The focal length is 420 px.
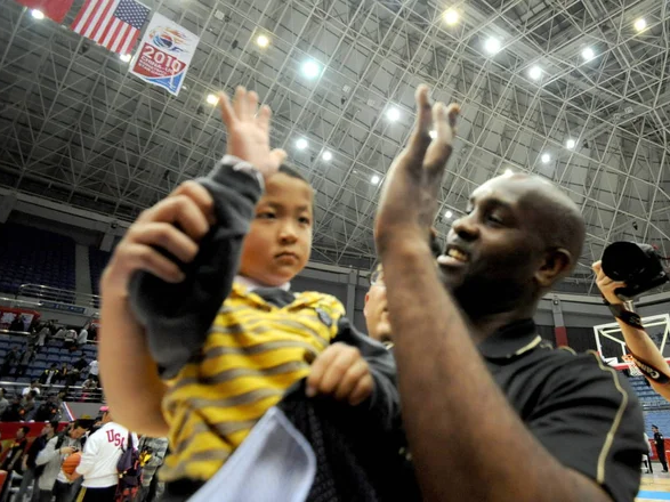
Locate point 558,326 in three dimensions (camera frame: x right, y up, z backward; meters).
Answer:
(10.27, -3.48, -19.04)

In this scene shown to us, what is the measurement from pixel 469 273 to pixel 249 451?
0.67 m

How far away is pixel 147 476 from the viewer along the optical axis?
5.53 meters

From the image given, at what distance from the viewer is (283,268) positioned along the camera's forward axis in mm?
1081

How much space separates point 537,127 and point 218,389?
18950mm

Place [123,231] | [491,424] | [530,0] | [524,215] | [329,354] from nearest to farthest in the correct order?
1. [491,424]
2. [329,354]
3. [524,215]
4. [530,0]
5. [123,231]

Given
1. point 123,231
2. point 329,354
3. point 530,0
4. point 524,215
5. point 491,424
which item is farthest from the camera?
point 123,231

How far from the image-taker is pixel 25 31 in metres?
13.7

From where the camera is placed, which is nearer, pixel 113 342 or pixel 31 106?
pixel 113 342

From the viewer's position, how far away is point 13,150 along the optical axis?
1668cm

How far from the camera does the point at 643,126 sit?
50.8ft

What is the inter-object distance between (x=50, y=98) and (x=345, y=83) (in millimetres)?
11112

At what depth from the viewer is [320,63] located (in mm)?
13783

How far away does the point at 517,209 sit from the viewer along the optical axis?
1.05 m

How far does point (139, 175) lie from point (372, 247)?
35.6ft

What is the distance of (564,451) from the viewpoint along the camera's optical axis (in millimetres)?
692

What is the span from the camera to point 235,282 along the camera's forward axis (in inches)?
40.5

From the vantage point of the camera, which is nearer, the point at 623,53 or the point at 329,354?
the point at 329,354

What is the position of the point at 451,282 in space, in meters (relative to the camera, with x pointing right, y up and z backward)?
(0.30, -0.08, -1.06)

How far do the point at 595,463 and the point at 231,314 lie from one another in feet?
2.29

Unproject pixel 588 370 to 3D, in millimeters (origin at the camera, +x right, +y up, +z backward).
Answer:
(525, -247, -859)

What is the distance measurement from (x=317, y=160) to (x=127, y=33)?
8834 mm

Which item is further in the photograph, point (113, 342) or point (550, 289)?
point (550, 289)
